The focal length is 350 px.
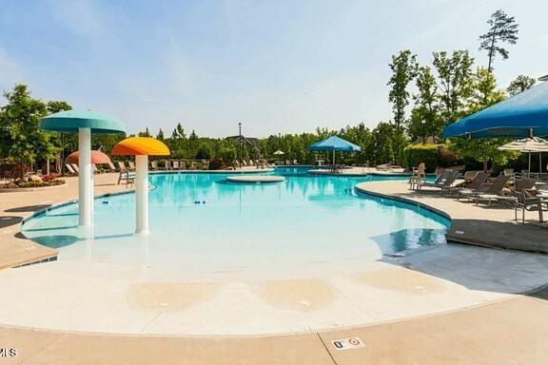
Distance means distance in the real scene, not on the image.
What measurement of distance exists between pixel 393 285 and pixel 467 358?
66.1 inches

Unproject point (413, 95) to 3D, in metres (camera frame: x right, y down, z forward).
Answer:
(11.84, -7.41, 29.48)

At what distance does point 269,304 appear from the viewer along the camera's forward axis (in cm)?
353

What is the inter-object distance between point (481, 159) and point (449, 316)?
47.9 feet

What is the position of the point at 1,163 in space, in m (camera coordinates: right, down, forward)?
(-13.08, -0.89, 16.44)

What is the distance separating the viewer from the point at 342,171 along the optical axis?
1064 inches

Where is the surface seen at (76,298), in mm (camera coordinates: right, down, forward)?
(-2072, 1222, 3616)

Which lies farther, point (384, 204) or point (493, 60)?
point (493, 60)

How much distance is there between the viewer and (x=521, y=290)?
3792mm

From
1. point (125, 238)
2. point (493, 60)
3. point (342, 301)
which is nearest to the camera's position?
point (342, 301)

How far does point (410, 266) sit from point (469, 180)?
1073 cm

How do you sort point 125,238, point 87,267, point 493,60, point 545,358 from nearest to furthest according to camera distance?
1. point 545,358
2. point 87,267
3. point 125,238
4. point 493,60

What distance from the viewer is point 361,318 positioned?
3164 millimetres

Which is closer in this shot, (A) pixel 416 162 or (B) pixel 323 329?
(B) pixel 323 329

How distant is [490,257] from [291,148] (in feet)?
108

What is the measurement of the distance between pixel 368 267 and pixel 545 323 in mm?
2591

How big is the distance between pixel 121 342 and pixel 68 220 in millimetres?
7823

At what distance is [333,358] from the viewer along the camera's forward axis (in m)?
2.42

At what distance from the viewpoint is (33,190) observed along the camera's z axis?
1395cm

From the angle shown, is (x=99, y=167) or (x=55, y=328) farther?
(x=99, y=167)

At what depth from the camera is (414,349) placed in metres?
2.54

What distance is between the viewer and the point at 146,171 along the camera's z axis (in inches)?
296

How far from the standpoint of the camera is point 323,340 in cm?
268
